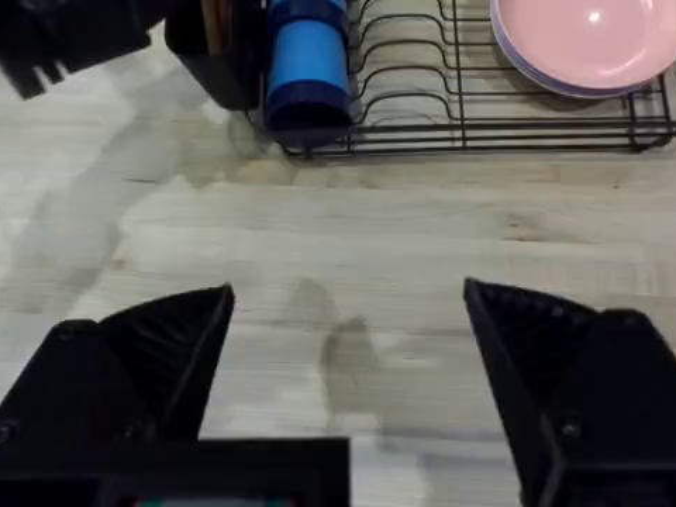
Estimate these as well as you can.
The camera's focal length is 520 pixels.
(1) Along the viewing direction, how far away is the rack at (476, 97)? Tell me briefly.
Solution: The distance between the lens and the rack at (476, 97) is 20.1 inches.
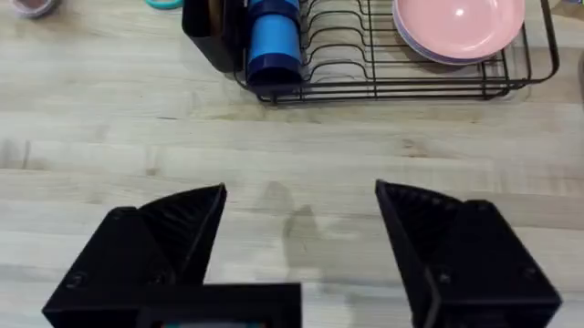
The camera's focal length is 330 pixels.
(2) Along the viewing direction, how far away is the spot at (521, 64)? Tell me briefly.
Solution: The distance between the lens and the spot at (521, 64) is 19.8 inches.
